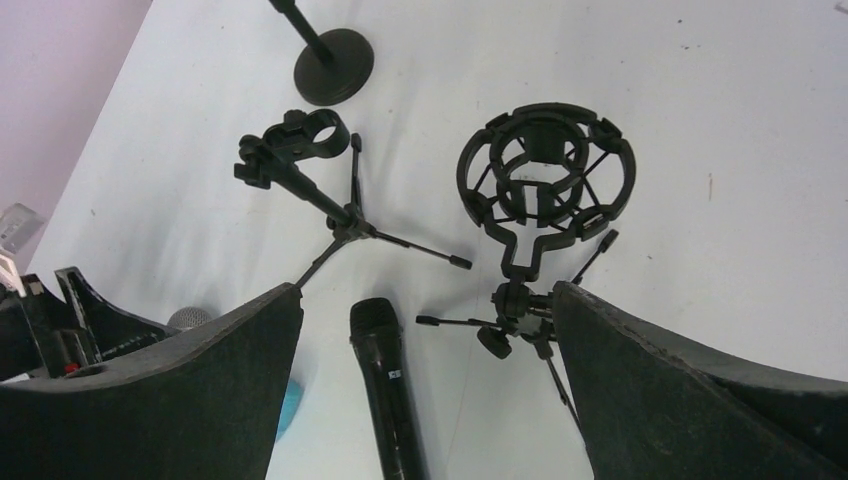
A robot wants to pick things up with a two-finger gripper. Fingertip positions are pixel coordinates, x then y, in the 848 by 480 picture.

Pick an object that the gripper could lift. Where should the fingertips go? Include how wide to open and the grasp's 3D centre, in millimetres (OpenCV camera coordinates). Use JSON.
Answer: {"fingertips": [[253, 211], [307, 109]], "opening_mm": 87, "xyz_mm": [-108, -61, 316]}

